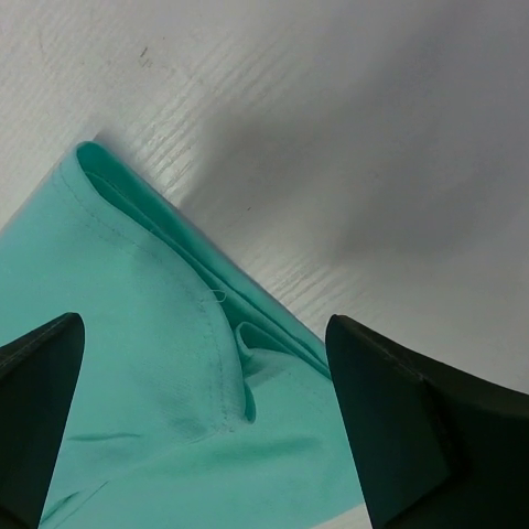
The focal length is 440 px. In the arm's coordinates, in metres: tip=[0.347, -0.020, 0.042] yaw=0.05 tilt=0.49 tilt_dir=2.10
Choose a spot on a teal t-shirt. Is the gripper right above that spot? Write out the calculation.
Teal t-shirt: at (215, 460)
Going straight down, the gripper lands at: (217, 274)
Offset right in the image: about 0.002 m
Offset up in the image: about -0.106 m
Image right, in the arm's axes = (cos(yaw), sin(yaw)) = (cos(0.05), sin(0.05)) = (0.999, 0.050)
Image up, in the arm's axes = (-sin(yaw), cos(yaw)) = (-0.050, 0.999)
Move = offset right * image right + offset up * image up = 0.002 * (0.999, 0.050) + (-0.106) * (-0.050, 0.999) = (0.007, -0.106) m
New position = tip + move = (0.347, -0.020) + (0.007, -0.106) = (0.354, -0.126) m
Distance to move = sqrt(0.007^2 + (-0.106)^2) = 0.106 m
Lined up (within 0.02 m)? 0.106 >= 0.02, so no
